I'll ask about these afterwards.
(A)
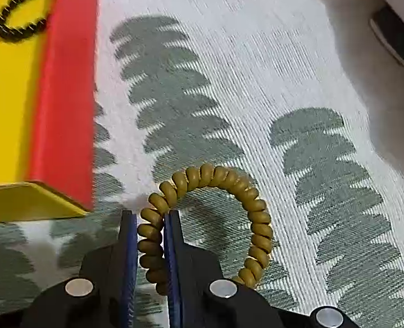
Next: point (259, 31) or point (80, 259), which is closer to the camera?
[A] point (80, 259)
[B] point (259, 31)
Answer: A
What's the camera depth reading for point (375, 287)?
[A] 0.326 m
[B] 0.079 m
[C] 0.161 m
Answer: C
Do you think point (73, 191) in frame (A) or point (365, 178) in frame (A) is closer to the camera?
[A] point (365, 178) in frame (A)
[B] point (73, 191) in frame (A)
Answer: B
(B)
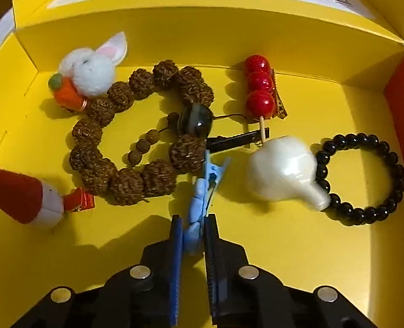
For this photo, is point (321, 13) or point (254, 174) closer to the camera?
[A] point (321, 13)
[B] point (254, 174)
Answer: B
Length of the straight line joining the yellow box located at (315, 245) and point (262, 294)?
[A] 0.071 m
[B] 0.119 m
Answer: A
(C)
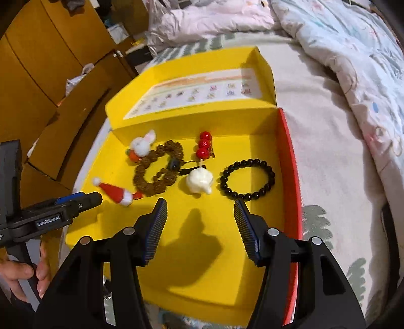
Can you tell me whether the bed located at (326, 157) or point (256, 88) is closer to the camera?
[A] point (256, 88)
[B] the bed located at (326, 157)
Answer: B
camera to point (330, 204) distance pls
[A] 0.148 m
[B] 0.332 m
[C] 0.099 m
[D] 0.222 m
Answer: A
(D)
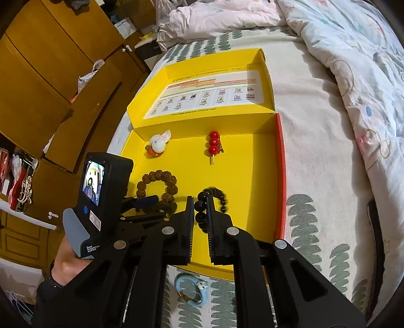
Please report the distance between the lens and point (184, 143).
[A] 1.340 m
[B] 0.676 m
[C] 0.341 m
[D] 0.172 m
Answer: C
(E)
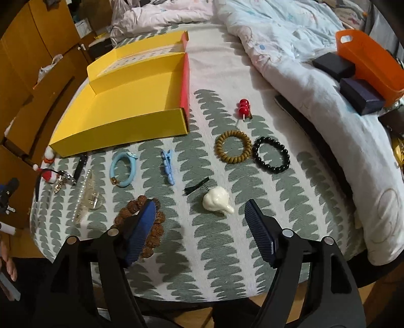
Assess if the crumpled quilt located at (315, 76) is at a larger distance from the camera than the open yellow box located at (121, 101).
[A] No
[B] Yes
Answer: A
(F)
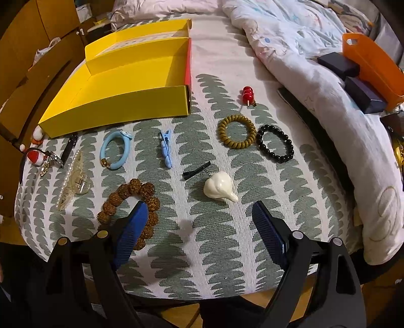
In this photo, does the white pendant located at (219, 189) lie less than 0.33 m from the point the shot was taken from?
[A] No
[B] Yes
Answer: B
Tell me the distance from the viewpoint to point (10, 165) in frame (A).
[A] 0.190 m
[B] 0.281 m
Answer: A
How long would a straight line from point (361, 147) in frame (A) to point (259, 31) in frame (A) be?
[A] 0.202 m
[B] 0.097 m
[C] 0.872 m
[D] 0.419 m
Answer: B
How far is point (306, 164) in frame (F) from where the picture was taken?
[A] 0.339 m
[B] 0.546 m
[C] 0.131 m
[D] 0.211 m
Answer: D
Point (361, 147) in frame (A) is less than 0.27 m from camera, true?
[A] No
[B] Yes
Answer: B
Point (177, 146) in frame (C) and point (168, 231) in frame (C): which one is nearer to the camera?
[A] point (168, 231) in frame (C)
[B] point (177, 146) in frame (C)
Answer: A
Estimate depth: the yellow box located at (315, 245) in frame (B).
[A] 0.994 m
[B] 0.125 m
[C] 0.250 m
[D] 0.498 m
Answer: B
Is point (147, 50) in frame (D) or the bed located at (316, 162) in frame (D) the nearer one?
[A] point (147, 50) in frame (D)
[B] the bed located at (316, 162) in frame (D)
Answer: B
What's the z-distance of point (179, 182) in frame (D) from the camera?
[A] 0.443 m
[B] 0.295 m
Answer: B
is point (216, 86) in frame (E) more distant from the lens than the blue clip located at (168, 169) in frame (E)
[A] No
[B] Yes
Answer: B
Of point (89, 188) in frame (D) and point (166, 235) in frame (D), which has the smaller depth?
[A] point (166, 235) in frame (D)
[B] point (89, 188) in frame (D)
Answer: A
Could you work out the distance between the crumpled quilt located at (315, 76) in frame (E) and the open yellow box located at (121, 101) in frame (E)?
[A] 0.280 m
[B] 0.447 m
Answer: B
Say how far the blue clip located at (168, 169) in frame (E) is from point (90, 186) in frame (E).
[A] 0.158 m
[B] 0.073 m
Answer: A
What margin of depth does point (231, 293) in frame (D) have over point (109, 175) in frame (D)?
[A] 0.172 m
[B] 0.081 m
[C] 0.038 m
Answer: C
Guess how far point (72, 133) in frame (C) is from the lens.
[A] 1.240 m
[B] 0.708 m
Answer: B
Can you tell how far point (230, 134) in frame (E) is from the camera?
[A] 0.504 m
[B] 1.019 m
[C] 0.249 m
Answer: C
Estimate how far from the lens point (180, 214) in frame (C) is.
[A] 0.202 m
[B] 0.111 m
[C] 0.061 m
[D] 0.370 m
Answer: A
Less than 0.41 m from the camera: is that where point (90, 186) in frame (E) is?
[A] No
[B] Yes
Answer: B
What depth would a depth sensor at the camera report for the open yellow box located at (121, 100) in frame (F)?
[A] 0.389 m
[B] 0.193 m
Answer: B
